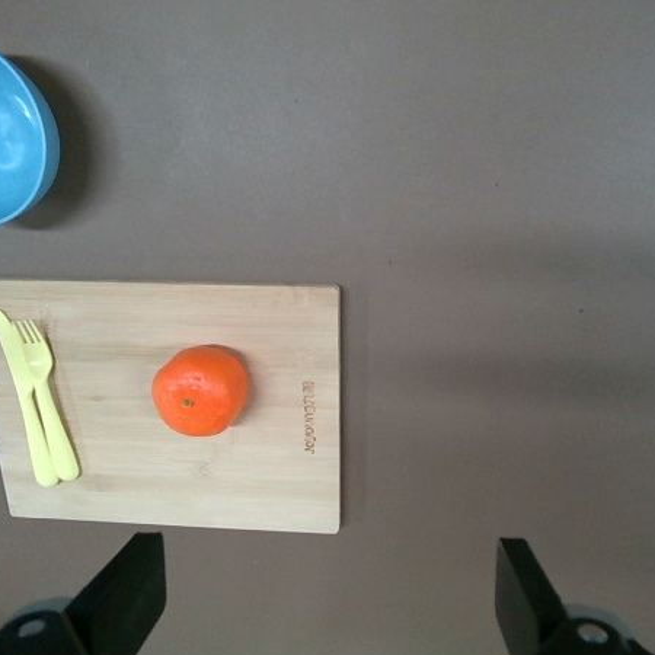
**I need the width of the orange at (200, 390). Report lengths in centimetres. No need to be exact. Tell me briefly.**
For the orange at (200, 390), the width is 8 centimeters.

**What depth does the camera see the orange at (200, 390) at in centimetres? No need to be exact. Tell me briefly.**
In camera coordinates, the orange at (200, 390) has a depth of 45 centimeters.

